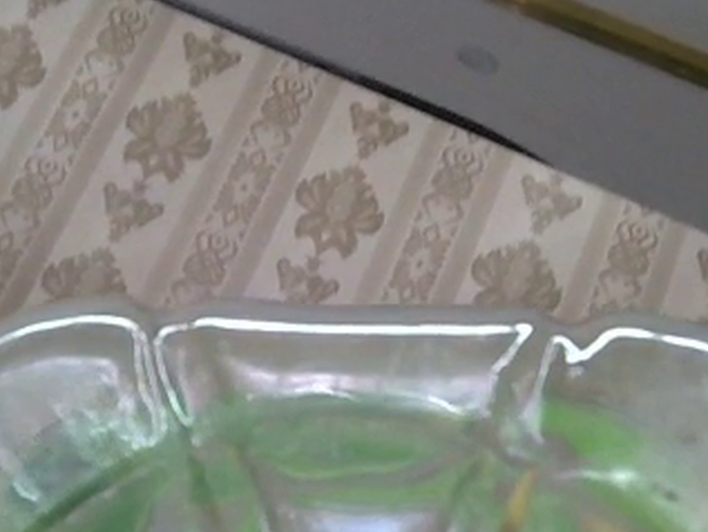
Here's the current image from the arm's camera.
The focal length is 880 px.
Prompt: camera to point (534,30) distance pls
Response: 2.247 m

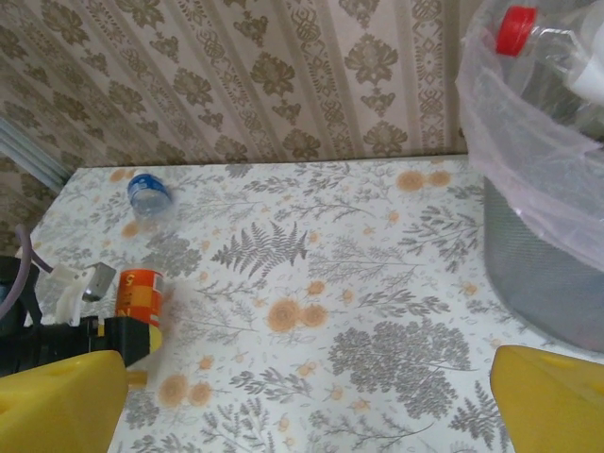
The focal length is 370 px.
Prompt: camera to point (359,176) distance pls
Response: 0.582 m

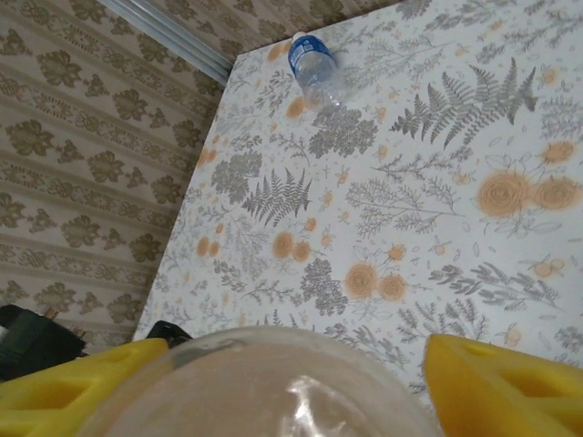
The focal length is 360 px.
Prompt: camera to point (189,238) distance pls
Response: 0.716 m

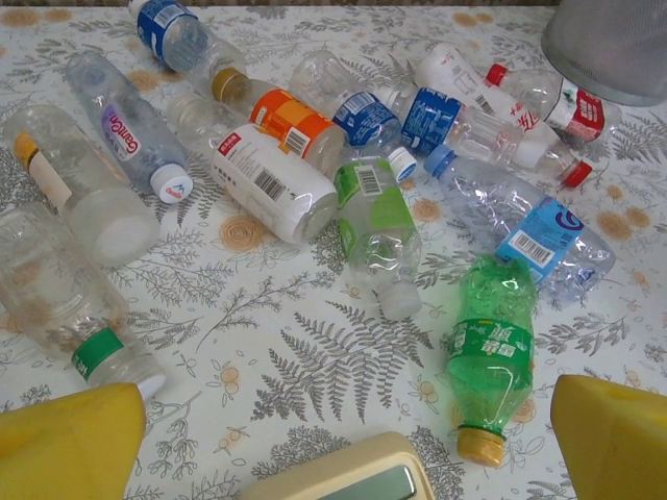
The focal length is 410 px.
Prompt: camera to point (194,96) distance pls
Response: 0.391 m

